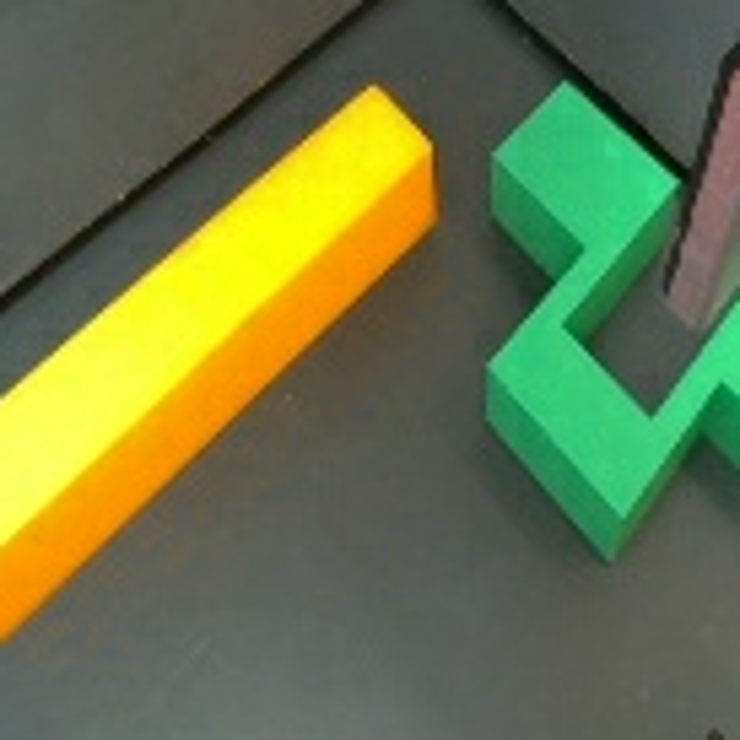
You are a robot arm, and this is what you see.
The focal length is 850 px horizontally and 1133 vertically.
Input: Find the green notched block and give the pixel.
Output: (575,424)
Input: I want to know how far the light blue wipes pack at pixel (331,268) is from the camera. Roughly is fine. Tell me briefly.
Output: I can't spot any light blue wipes pack.
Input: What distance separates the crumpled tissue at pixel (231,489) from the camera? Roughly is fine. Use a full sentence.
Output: I can't answer that: there isn't a crumpled tissue in the photo.
